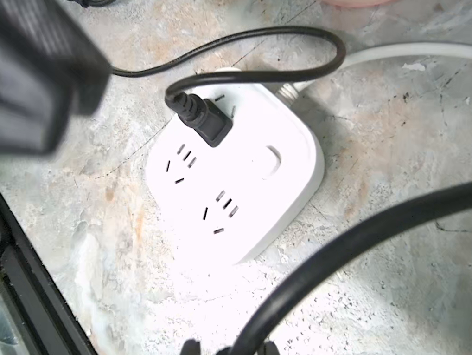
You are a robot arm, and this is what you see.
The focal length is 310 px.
The white square socket hub at [232, 191] is roughly 101 millimetres across.
